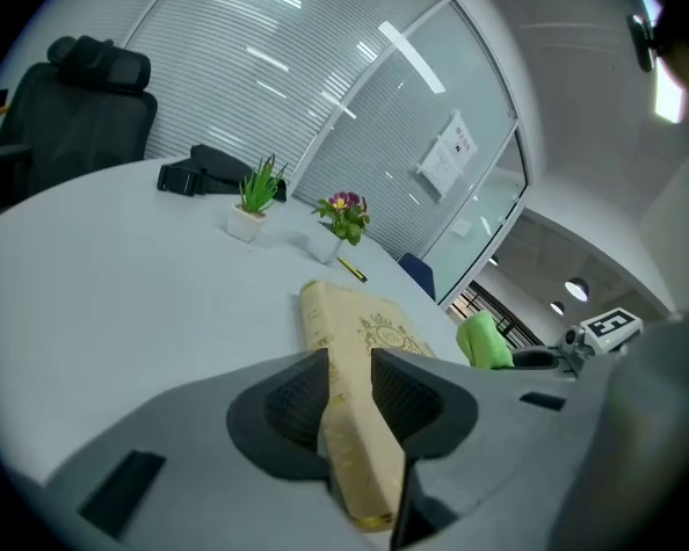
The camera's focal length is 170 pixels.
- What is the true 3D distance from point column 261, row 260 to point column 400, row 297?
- The distance of point column 261, row 260 from point column 400, row 297 is about 364 mm.
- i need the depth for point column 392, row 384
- Looking through the camera, point column 392, row 384 is about 85 mm away.
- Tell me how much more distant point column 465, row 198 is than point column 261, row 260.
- Measured from the camera, point column 465, row 198 sits behind point column 261, row 260 by 854 mm.
